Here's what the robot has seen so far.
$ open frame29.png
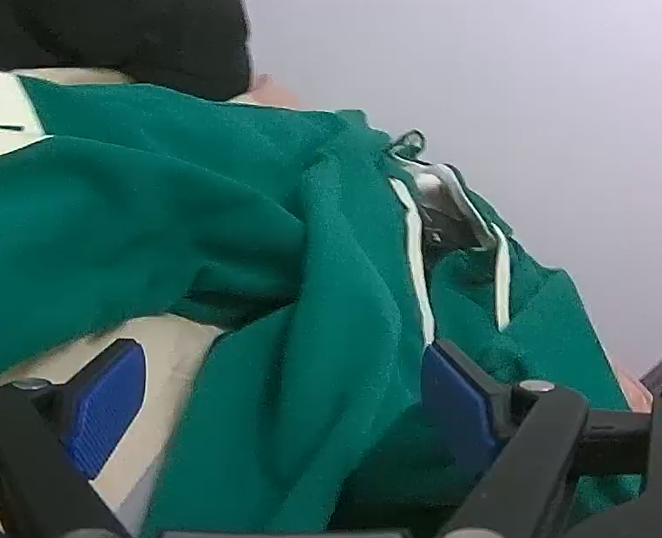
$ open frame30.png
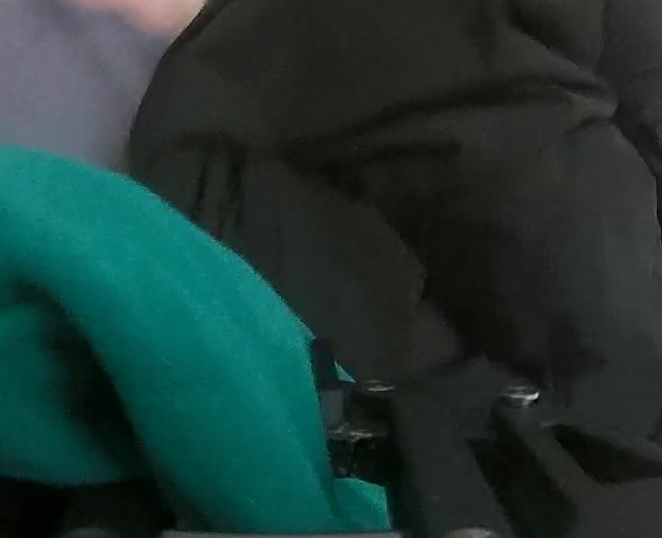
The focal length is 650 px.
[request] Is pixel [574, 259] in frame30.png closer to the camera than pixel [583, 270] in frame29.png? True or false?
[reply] true
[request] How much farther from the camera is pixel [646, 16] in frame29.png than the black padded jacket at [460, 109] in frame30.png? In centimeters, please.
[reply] 117.8 centimeters
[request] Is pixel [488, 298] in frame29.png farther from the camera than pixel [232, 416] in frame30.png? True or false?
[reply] true
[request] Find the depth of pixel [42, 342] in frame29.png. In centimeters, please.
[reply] 25.3 centimeters
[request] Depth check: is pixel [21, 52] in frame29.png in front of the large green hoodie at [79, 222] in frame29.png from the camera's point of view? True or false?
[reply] false
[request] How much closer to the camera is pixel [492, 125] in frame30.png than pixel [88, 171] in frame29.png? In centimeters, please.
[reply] 9.1 centimeters
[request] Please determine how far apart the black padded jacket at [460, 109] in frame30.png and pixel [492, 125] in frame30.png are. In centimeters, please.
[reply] 1.3 centimeters
